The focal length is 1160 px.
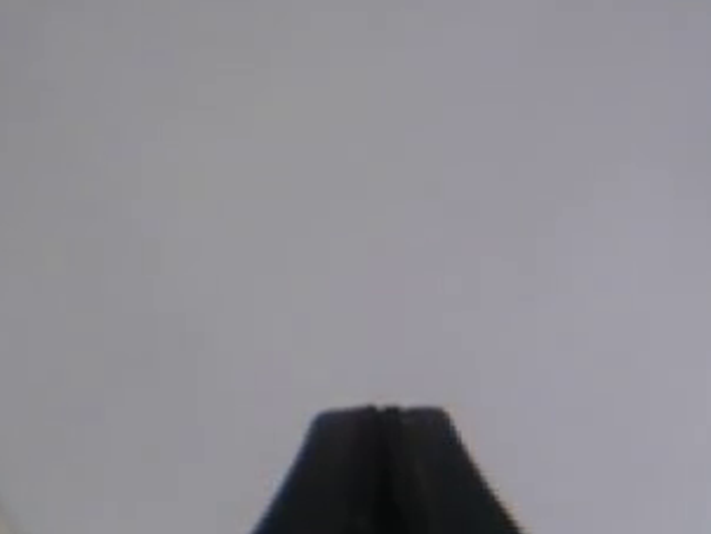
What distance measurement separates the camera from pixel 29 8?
632mm

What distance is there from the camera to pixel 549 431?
0.66 metres

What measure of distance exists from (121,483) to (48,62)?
0.25 metres

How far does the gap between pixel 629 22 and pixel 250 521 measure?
1.174 feet

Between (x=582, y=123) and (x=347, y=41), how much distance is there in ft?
0.44

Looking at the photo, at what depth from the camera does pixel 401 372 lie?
0.67 metres

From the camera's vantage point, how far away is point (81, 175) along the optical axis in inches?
25.69

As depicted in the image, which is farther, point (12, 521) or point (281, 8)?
point (12, 521)

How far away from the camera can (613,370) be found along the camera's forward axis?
0.65 metres

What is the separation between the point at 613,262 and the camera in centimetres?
62.8

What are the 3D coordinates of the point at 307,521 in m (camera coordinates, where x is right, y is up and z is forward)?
(-0.004, -0.020, 0.094)

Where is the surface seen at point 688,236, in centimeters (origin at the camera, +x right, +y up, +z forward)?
(17.7, 1.6, 61.5)

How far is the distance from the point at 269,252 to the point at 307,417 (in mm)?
100

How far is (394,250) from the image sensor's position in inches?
25.49

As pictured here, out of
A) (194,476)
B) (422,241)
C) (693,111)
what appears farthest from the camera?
(194,476)

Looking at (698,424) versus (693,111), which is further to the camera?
(698,424)

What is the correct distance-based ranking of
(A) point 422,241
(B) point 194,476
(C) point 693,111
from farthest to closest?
1. (B) point 194,476
2. (A) point 422,241
3. (C) point 693,111

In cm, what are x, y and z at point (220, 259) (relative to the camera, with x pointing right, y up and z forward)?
(-7.7, 0.4, 66.0)

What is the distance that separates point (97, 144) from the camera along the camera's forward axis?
2.127ft

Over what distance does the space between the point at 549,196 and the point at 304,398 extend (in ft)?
0.60

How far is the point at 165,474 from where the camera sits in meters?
0.69
